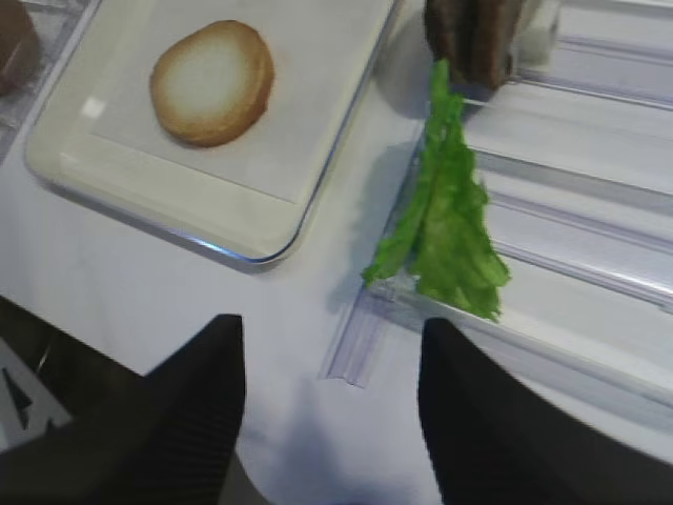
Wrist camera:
- From where this photo was taken, how far away is the spot at pixel (203, 280)?
- approx. 34.8 cm
- From where this photo was taken, how far away is the spot at pixel (399, 75)?
- approx. 34.7 cm
- From where this photo was taken, how far away is the spot at pixel (626, 349)?
- approx. 25.8 cm
- From where this photo was taken, how far away is the lettuce located at (447, 210)?
- approx. 23.4 cm
